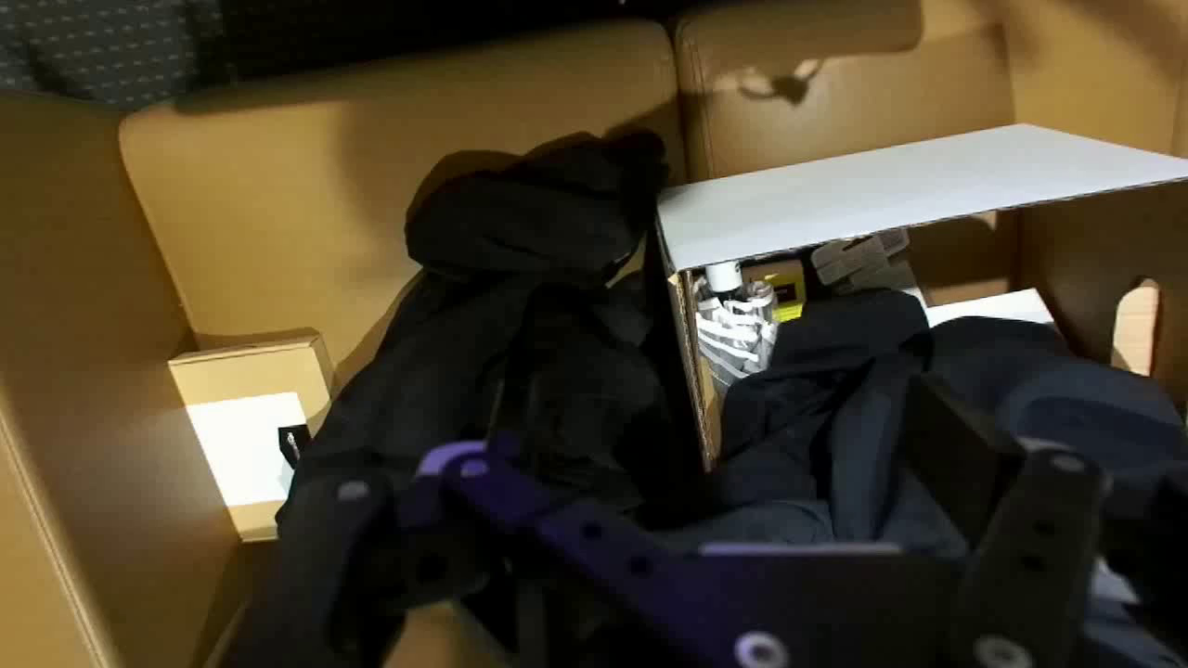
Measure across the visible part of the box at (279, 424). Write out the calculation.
Actual size ≈ 14.4 cm
Edge pixels: (205, 455), (327, 406)
Apparent size = √((327 − 205)² + (455 − 406)²) = 131 px
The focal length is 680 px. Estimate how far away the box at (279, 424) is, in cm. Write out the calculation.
Distance = focal length × actual size ÷ apparent size = 680 × 14.4 ÷ 131 = 74.7 cm
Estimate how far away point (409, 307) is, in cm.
66.4
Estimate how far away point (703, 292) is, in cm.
70.1
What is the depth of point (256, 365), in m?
0.693
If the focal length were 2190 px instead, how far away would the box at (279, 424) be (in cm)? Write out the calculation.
Distance = focal length × actual size ÷ apparent size = 2190 × 14.4 ÷ 131 = 240.7 cm
